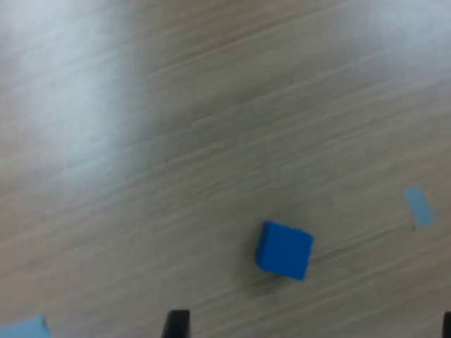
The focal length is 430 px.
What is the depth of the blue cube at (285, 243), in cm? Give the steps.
True span ~ 2.6 cm
Edges: (277, 274), (290, 227)
Span in the image = sqrt((290 - 277)**2 + (274 - 227)**2) = 49 px
Distance = focal length * true span / span in the image = 430 * 2.6 / 49 = 22.8 cm
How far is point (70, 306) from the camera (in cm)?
26.1
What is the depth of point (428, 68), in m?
0.269
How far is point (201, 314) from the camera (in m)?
0.263
